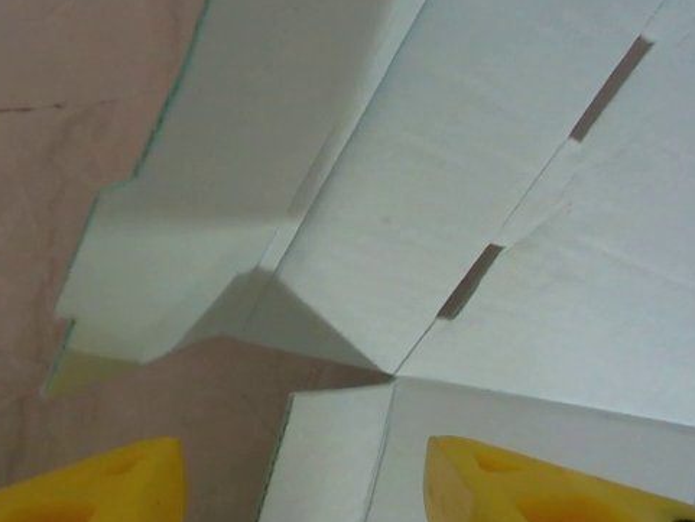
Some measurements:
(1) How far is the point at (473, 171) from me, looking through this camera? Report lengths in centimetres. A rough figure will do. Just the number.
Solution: 11
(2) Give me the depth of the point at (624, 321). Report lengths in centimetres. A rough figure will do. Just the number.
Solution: 15
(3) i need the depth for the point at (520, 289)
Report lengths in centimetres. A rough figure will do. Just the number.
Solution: 13
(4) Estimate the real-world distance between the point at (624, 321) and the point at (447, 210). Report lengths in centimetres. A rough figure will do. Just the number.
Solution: 7
